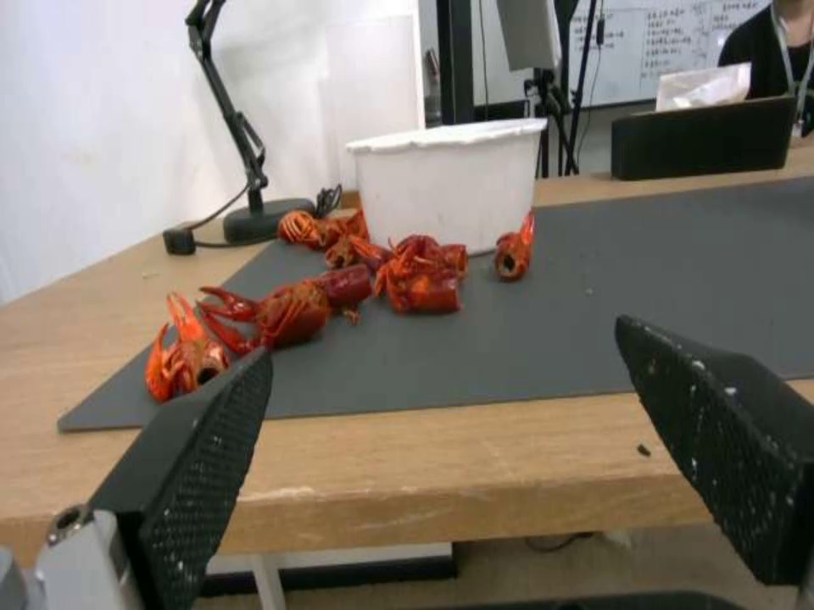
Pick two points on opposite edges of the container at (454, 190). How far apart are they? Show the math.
Real span ≈ 17.8 cm
Opposite edges: (361, 201), (533, 182)
Span in the image = √((533 − 361)² + (201 − 182)²) = 173 px
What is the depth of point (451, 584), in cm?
106.4
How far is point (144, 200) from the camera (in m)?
0.83
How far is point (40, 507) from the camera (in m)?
0.20
